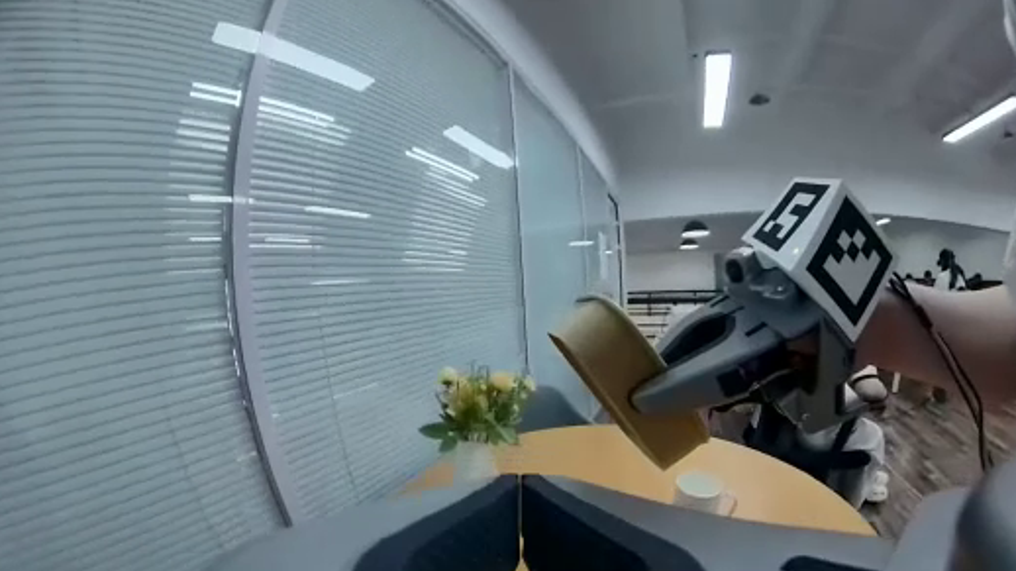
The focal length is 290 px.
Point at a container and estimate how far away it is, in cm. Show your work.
Pixel: (624, 373)
Edge pixels: (600, 402), (660, 357)
Apparent size = √((660 − 600)² + (402 − 357)²) = 75 px
True size ≈ 5.1 cm
Depth = focal length × true size ÷ apparent size = 290 × 5.1 ÷ 75 = 19.7 cm
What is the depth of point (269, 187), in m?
0.460
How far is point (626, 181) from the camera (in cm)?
368.3
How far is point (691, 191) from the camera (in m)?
3.352
